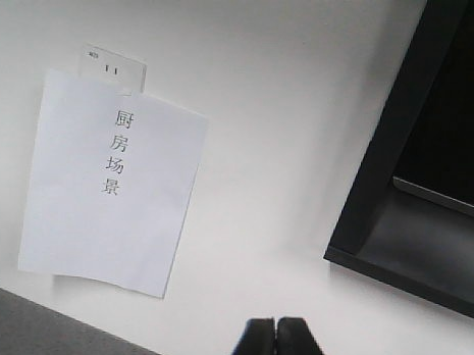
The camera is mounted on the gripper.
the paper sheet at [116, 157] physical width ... 8 inches
